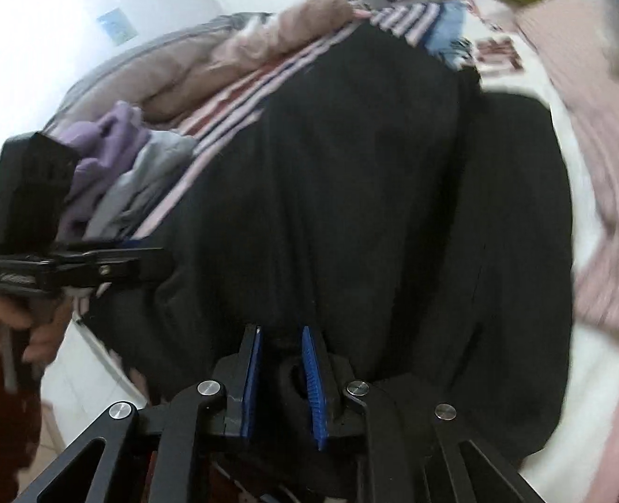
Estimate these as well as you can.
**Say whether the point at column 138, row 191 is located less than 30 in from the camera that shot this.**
Yes

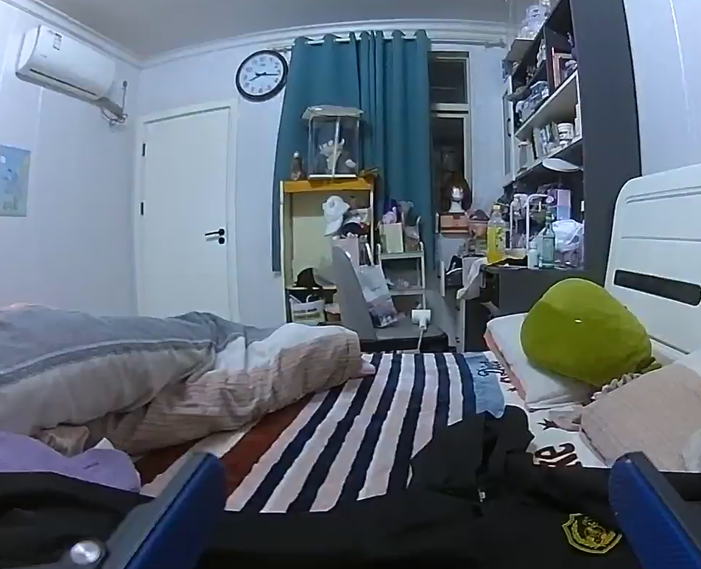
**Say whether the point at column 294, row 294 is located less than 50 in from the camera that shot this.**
No

